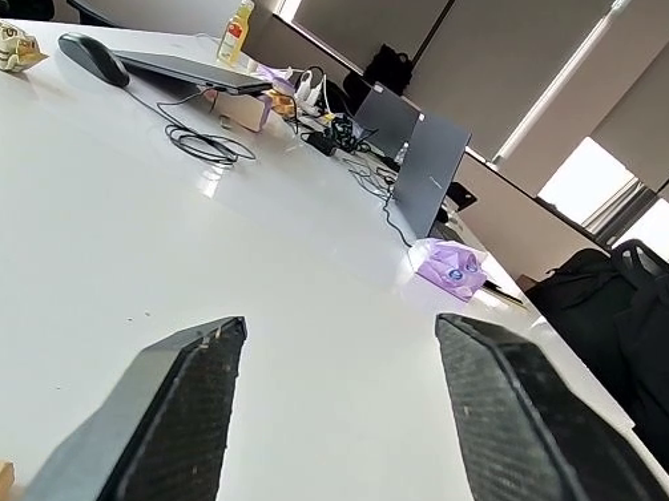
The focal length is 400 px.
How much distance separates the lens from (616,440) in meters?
0.054

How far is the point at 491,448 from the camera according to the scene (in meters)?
0.068

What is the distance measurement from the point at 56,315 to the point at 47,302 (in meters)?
0.012

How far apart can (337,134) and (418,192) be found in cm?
43.2

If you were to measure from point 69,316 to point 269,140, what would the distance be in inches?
28.11

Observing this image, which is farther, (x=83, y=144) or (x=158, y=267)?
(x=83, y=144)

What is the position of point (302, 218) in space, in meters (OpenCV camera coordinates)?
(-0.047, -0.046, 0.608)

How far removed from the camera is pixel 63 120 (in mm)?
438

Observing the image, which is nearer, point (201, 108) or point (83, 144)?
point (83, 144)

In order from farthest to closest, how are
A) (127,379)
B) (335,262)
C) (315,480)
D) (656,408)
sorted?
(656,408) > (335,262) > (315,480) > (127,379)

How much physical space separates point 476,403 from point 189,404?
0.054m

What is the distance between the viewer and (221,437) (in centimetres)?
8.0

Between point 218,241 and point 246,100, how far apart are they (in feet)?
1.683

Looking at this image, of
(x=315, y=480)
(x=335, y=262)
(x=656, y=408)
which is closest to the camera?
(x=315, y=480)

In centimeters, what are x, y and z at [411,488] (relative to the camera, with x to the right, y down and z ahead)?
(5.5, 16.8, 26.7)

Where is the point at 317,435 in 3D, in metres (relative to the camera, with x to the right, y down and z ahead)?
(-0.012, 0.126, 0.260)

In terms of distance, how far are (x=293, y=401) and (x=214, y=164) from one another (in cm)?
41.4

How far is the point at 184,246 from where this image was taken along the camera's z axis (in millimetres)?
365

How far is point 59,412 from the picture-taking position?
18.4cm

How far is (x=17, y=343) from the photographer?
0.203 m

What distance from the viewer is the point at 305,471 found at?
231 millimetres

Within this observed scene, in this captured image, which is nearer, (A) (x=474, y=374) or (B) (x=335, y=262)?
(A) (x=474, y=374)

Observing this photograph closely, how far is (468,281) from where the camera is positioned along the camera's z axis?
2.286ft
